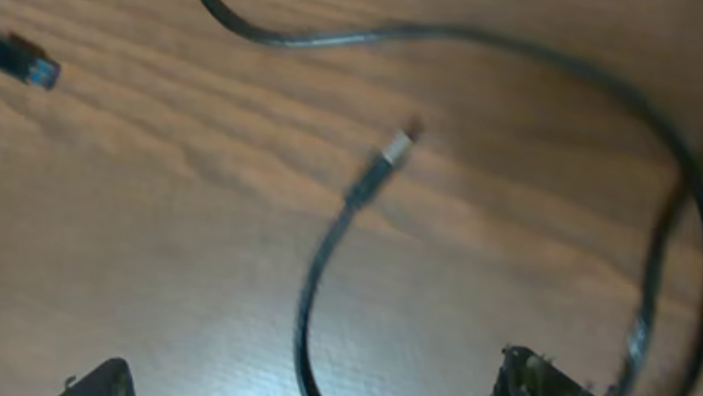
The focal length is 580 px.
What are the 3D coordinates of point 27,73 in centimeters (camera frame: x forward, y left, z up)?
(27.0, 16.0, 6.2)

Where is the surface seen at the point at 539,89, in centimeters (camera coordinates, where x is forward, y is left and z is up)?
(22.7, -7.1, 4.2)

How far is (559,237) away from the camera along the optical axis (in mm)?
219

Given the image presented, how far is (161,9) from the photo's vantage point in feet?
0.855

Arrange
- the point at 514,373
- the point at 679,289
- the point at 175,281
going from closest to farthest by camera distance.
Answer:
the point at 514,373, the point at 679,289, the point at 175,281

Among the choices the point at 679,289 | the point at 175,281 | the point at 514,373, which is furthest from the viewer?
the point at 175,281

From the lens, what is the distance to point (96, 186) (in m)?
0.256

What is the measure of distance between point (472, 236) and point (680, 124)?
0.084m

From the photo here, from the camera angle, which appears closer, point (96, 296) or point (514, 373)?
point (514, 373)

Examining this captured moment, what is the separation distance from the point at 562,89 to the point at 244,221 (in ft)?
0.448

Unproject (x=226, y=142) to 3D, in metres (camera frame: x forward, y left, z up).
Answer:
(0.247, 0.055, 0.024)

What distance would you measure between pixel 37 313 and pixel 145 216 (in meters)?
0.071

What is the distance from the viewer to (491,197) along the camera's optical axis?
0.225m

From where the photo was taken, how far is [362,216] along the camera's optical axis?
23.3 centimetres

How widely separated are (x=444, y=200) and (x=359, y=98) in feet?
0.179

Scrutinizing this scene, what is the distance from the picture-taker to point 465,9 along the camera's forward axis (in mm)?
236

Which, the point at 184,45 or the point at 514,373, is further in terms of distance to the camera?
the point at 184,45

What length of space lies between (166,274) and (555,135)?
0.169 m

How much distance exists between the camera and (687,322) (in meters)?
0.209

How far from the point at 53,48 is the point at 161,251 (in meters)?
0.117

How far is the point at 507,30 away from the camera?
0.760 ft

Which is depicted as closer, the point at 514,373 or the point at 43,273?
the point at 514,373

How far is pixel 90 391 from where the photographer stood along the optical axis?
7.7 cm
